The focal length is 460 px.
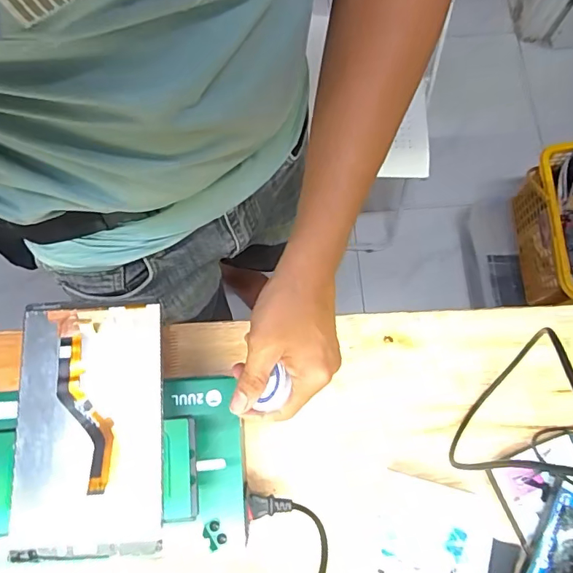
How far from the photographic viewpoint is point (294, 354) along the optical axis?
0.323 metres

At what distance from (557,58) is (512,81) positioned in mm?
166

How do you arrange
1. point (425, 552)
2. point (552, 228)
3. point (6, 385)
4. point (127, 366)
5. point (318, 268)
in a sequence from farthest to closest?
point (552, 228) → point (6, 385) → point (425, 552) → point (127, 366) → point (318, 268)

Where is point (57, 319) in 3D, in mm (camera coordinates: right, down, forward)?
(-195, 29, 382)

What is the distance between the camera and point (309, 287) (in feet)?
1.069

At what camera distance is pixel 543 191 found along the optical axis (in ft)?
3.228

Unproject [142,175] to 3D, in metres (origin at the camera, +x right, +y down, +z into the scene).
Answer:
(-0.101, -0.077, 0.320)

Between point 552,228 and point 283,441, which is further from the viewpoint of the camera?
point 552,228

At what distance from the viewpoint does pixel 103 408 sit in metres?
0.362

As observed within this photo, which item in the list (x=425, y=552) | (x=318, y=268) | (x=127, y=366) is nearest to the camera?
(x=318, y=268)

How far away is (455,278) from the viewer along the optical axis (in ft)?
4.123

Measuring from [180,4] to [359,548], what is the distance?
1.549 ft

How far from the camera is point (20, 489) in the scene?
0.341 metres

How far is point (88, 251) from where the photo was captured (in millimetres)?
401

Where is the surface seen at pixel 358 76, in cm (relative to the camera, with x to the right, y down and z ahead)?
(4.5, -13.3, 30.0)

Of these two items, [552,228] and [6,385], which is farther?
[552,228]

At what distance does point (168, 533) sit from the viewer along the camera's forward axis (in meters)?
0.337

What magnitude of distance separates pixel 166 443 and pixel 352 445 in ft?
0.728

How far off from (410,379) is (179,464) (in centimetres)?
27.5

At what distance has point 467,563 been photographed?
17.38 inches

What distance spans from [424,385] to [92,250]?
36.8 cm

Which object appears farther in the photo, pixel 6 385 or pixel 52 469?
pixel 6 385

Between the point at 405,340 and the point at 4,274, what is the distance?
126.1 cm
